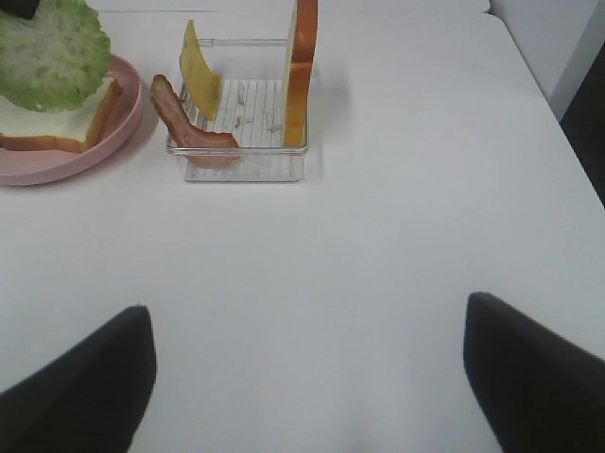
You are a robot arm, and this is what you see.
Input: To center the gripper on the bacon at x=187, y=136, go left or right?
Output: left
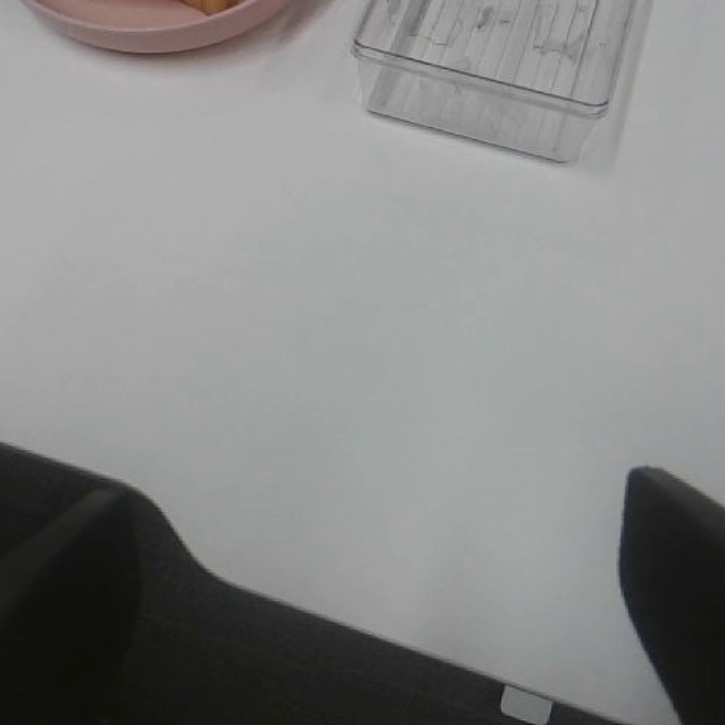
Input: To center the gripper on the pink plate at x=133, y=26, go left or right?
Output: left
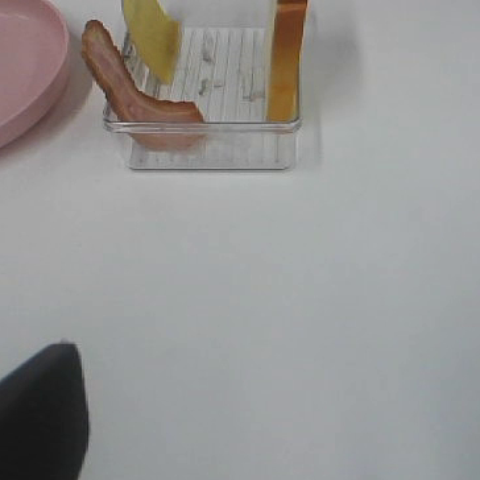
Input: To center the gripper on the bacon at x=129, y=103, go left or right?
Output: left
